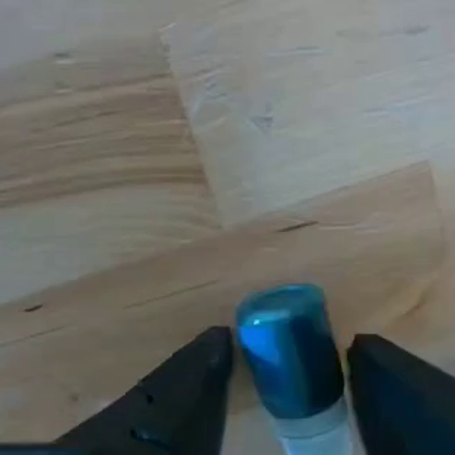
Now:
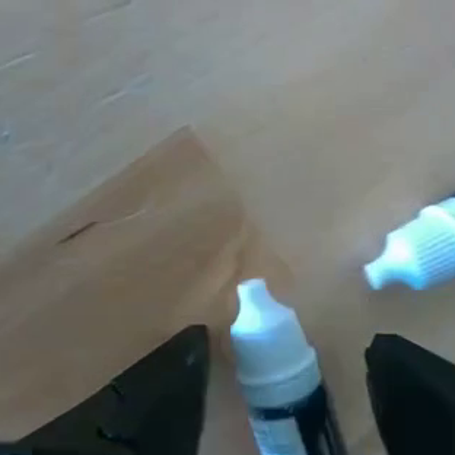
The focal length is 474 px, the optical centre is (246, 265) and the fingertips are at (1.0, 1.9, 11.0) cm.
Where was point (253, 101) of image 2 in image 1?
out of view
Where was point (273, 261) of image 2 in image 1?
[451, 306]
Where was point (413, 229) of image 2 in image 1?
out of view
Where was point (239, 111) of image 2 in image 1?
out of view
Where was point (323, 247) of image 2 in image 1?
out of view
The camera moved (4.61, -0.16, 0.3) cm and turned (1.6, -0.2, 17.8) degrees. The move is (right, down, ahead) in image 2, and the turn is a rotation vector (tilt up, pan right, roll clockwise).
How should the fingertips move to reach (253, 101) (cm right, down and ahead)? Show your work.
In image 1: out of view, so can't triangulate
Depth by eye ~ 10.7 cm
Right of the camera = (x - centre x) * depth / focal length = (253 - 246) * 10.7 / 474 = 0.2 cm
Down from the camera = (y - centre y) * depth / focal length = (101 - 265) * 10.7 / 474 = -3.7 cm
From the fingertips = (right, down, depth) - fingertips = (0.2, -3.7, 10.7) - (1.0, 1.9, 11.0) = (-0.8, -5.6, -0.3) cm
Between the fingers? no
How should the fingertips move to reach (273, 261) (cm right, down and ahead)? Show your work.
In image 1: (451, 306)
Lens distortion: small
With the camera's turn undone = (451, 306) rotated by (-1.6, 0.2, -17.8) degrees = (458, 254)
Shift in x = 458 - 273 = 185 px
Pixels from centre = 458 - 246 = 212 px
Depth = (focal length * move right - pixels from centre * move ahead) / shift = (474 * 4.61 - 212 * 0.3) / 185 = (2185.14 - 63.6) / 185 = 2121.54 / 185 = 11.5 cm
Right of the camera = (x - centre x) * depth / focal length = (273 - 246) * 11.5 / 474 = 0.7 cm
Down from the camera = (y - centre y) * depth / focal length = (261 - 265) * 11.5 / 474 = -0.1 cm
From the fingertips = (right, down, depth) - fingertips = (0.7, -0.1, 11.5) - (1.0, 1.9, 11.0) = (-0.3, -2.0, 0.5) cm
Between the fingers? maybe
